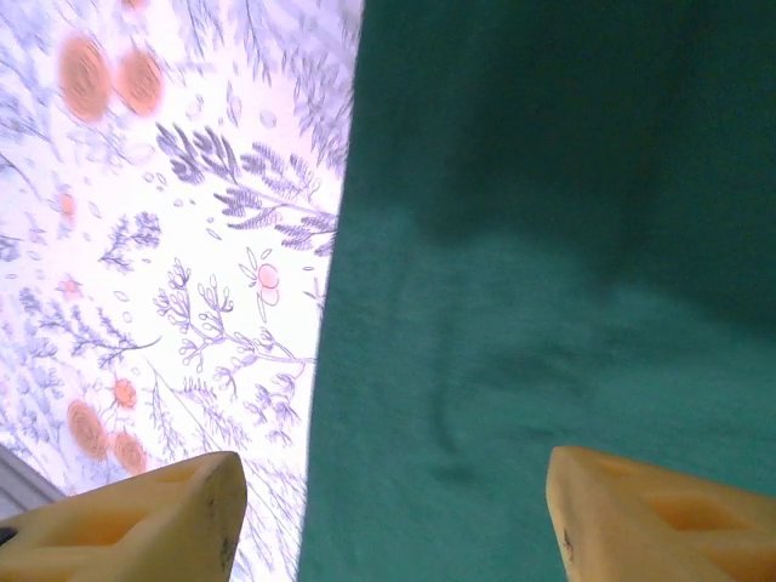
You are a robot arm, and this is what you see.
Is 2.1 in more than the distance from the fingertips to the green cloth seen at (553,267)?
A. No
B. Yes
A. No
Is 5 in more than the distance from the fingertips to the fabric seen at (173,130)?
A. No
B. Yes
A. No
